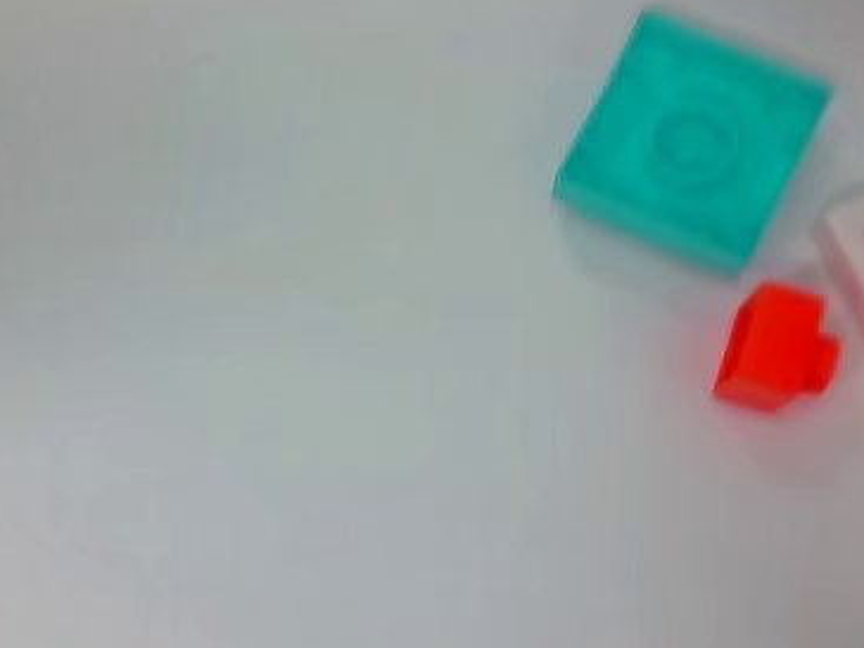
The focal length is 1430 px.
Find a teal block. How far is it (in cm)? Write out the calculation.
Location: (691, 143)
Edge pixels: (643, 239), (740, 45)
Span in pixels = √((740 − 643)² + (239 − 45)²) = 217 px
True span ≈ 3.5 cm
Depth = focal length × true span ÷ span in pixels = 1430 × 3.5 ÷ 217 = 23.1 cm
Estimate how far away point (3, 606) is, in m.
0.226
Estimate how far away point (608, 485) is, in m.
0.223
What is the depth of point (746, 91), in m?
0.228
